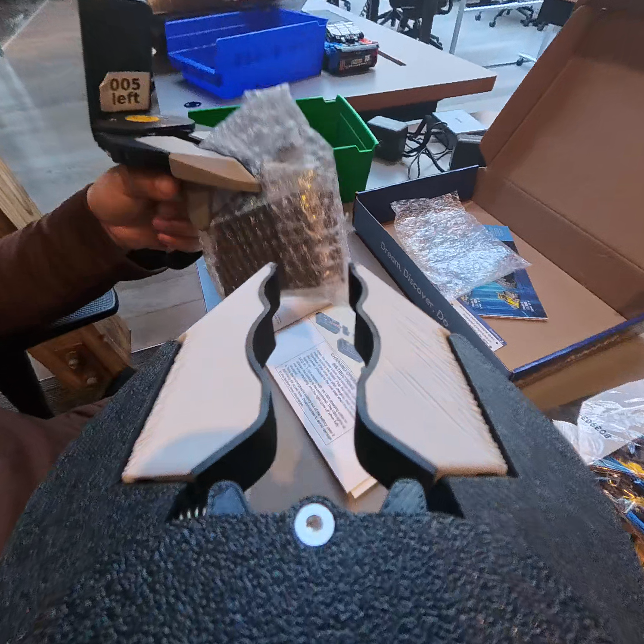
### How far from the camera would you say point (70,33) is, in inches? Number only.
163.6

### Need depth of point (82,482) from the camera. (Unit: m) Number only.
0.062

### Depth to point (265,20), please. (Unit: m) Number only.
0.810

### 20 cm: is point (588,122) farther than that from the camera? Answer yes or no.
yes

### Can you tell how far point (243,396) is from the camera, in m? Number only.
0.078

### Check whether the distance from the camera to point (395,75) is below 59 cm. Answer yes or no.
no

